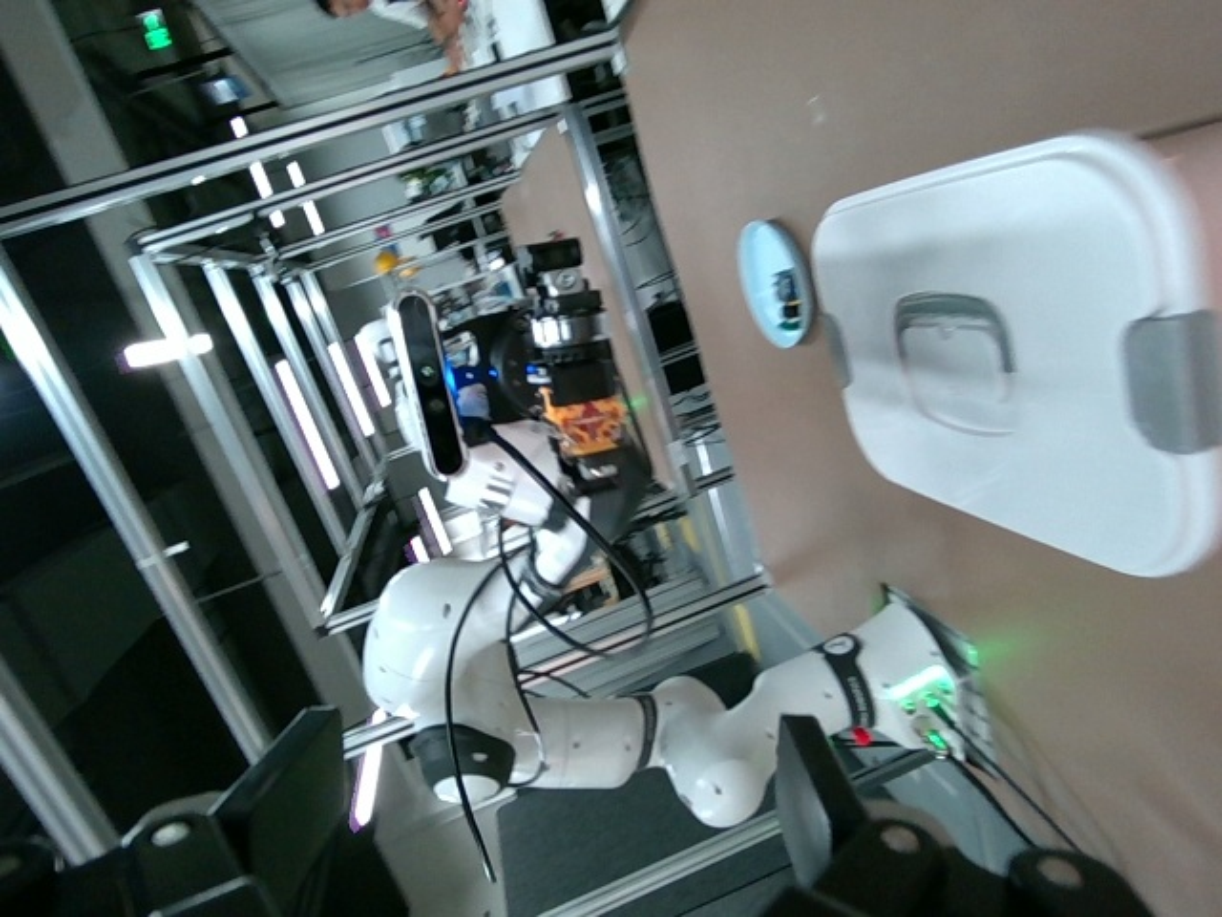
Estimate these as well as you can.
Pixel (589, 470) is 39.6 centimeters above the table.
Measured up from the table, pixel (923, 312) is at 15.5 centimeters.
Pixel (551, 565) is 44.4 centimeters above the table.
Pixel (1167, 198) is 14.5 centimeters above the table.
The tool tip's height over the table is 44.9 centimeters.
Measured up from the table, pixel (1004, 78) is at 0.0 centimeters.
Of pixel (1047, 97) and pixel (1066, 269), pixel (1047, 97) is lower.
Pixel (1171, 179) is 13.8 centimeters above the table.
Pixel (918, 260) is 15.6 centimeters above the table.
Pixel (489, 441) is 45.3 centimeters above the table.
